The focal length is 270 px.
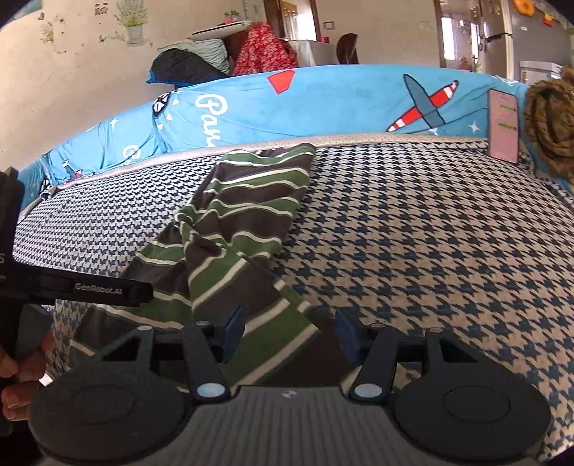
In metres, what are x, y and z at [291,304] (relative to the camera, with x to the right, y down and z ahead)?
(0.002, 0.042, 0.201)

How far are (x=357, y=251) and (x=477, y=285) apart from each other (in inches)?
4.70

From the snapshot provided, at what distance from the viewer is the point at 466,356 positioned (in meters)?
0.065

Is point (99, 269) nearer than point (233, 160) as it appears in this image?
Yes

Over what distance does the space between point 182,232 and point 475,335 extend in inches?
11.77

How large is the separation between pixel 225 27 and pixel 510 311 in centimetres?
168.6

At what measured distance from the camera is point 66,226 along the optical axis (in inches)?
18.26

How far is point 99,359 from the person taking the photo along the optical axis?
0.195 ft

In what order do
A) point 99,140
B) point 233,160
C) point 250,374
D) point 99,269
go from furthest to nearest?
point 99,140, point 233,160, point 99,269, point 250,374

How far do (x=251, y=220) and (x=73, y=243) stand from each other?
0.394 metres

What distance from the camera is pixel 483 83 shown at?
1.226 ft

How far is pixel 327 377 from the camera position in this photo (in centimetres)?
16.1

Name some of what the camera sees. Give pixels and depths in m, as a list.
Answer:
- light-blue aeroplane-print quilt [340,104]: 0.486 m
- pink phone [504,125]: 0.378 m

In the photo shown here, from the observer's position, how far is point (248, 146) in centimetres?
54.0

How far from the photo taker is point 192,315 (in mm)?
216

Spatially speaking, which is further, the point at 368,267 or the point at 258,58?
the point at 258,58

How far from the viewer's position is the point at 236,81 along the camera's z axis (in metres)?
0.517

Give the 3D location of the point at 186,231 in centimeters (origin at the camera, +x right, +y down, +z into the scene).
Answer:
(-11.4, -2.0, 28.0)
